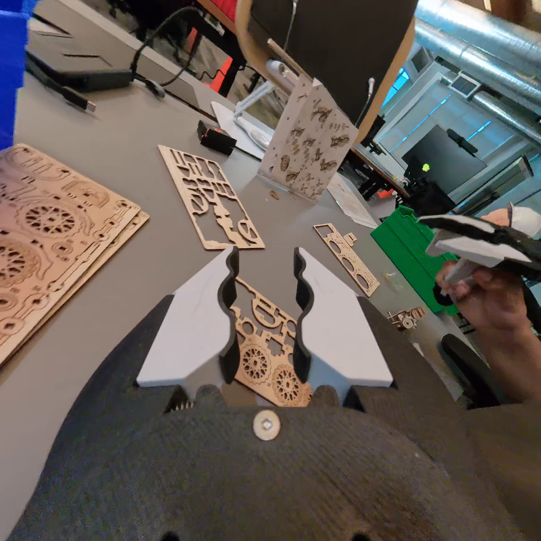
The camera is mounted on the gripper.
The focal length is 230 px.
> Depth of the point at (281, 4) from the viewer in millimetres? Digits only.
306
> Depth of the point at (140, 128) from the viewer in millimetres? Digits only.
288
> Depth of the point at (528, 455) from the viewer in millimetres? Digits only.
240
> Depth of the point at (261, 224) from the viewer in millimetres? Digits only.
330
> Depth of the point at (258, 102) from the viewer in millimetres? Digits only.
3870
